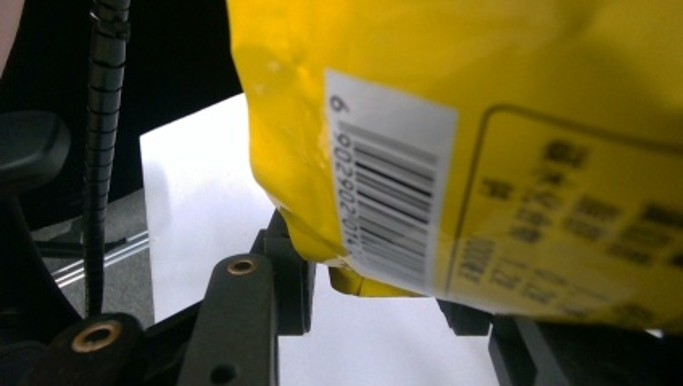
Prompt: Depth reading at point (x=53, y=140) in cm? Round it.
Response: 21 centimetres

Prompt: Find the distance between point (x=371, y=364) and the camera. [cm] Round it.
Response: 17 centimetres

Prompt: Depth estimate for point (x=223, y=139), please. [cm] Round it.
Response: 33 centimetres

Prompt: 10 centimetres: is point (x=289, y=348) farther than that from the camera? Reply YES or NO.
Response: YES

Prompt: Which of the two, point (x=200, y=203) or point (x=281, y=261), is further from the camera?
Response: point (x=200, y=203)

